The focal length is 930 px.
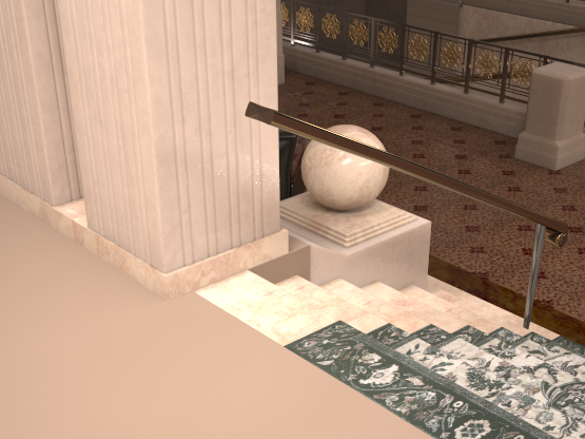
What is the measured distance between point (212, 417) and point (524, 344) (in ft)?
6.84

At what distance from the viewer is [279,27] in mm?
10647

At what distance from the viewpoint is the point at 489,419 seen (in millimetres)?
3419

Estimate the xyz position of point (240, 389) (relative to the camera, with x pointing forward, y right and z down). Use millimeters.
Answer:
(3613, -204, 670)

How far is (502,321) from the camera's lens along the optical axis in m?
5.38

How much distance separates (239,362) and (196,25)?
141 cm

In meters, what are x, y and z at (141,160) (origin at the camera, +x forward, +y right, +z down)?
(4.13, -0.66, -0.25)

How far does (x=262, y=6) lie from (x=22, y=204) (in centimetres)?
195

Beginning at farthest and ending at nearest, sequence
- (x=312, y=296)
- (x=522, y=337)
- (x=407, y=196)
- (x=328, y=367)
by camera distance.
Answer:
(x=407, y=196) > (x=522, y=337) > (x=312, y=296) > (x=328, y=367)

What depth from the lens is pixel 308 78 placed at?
11070mm

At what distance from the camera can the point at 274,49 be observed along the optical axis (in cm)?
429

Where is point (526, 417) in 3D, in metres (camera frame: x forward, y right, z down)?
(3.66, 0.94, 0.79)

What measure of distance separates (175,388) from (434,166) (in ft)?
17.3

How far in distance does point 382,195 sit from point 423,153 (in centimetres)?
109

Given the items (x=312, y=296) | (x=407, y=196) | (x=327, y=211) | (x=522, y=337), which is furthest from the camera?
(x=407, y=196)

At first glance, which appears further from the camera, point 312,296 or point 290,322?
point 312,296

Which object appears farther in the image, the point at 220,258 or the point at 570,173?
the point at 570,173

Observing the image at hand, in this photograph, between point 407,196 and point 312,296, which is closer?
point 312,296

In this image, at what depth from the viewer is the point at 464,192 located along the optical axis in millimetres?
4456

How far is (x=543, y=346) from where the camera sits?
191 inches

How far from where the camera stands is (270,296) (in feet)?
14.1

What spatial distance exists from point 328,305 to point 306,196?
1.28 meters

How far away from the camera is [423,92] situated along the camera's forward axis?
32.5 ft
